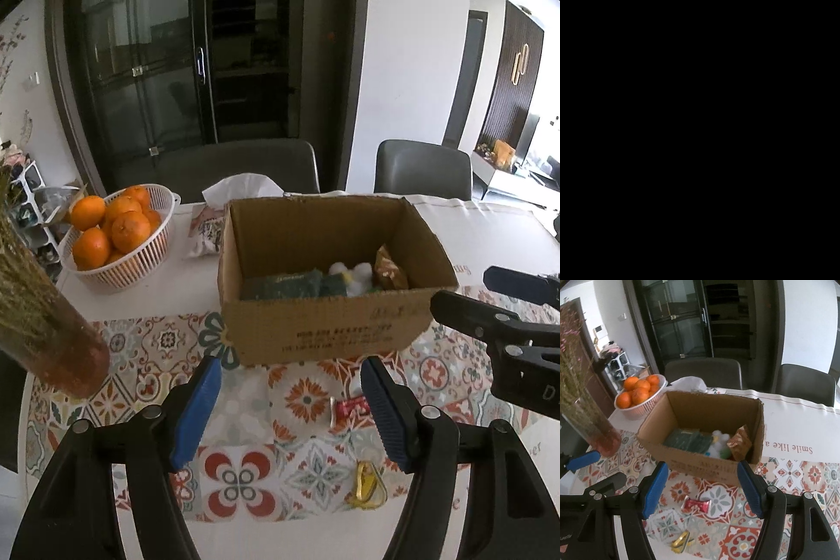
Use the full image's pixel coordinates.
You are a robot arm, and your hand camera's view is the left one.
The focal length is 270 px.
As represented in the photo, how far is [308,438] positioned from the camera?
10.68 inches

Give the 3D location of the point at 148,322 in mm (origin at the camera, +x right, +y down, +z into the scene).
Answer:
(-206, 64, 376)

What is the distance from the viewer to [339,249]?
37.6 centimetres

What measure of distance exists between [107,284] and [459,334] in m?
0.59

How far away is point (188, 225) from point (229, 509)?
498 mm

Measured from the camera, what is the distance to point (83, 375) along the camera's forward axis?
0.910 ft

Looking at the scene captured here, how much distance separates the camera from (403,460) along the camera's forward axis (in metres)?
0.06

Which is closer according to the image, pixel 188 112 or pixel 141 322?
pixel 141 322

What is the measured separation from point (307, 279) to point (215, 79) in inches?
55.00

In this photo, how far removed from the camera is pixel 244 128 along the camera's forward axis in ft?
4.64

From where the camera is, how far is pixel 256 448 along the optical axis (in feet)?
0.87

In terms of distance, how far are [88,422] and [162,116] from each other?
5.045 feet

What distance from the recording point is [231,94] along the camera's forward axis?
4.039 feet

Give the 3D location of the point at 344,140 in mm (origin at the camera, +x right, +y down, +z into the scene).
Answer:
(340, -757, 1266)

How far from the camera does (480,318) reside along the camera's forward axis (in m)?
0.09

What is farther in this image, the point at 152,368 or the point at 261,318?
the point at 152,368
